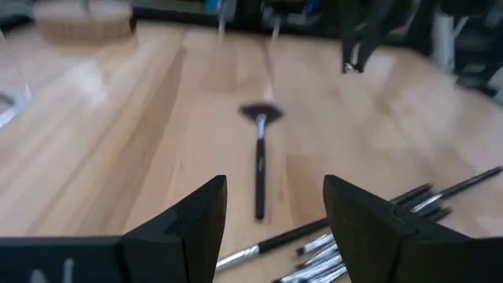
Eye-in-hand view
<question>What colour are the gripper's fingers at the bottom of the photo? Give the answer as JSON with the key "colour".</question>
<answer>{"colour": "black"}</answer>
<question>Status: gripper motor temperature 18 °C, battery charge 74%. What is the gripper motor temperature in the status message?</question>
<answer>18 °C</answer>
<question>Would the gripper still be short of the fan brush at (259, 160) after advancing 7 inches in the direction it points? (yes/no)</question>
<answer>No</answer>
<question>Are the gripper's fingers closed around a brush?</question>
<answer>No, the fingers are apart with nothing held between them.</answer>
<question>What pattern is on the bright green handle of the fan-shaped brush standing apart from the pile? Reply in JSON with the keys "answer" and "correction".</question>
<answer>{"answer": null, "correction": "The handle of the fan-shaped brush is black, not bright green."}</answer>
